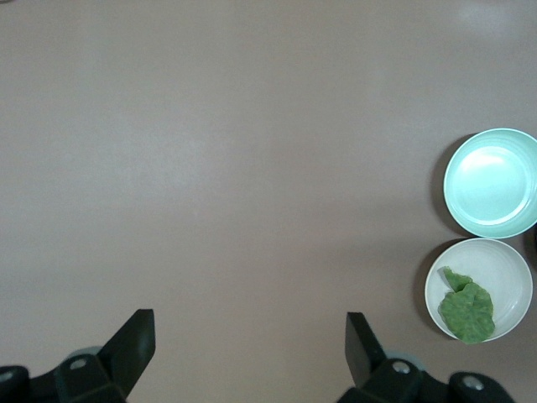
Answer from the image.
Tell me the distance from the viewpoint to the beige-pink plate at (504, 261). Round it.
60 centimeters
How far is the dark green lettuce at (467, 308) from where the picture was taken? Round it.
61 centimeters
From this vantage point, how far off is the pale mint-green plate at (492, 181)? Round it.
59 centimeters
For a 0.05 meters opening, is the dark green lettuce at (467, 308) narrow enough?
No
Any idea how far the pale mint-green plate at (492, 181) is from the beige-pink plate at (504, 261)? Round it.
15 centimeters
